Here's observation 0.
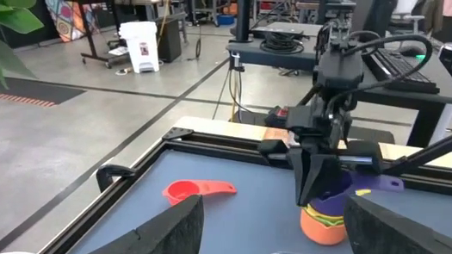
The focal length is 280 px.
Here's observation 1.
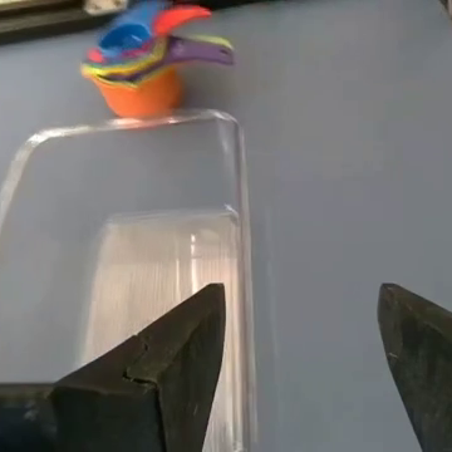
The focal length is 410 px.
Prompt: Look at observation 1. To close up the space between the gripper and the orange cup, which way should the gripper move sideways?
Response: left

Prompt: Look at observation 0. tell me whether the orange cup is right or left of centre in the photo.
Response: right

